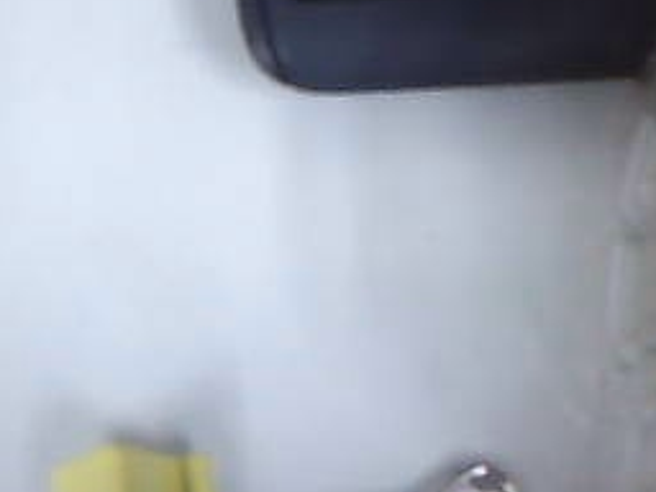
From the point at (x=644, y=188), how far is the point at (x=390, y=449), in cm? 4.1 centimetres
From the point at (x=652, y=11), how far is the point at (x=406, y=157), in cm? 3.3 centimetres
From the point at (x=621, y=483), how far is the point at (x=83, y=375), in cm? 6.0 centimetres
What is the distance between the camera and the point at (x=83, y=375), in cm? 13.1 centimetres
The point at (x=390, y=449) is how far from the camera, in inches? 5.1 inches
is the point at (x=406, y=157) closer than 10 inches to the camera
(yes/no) yes
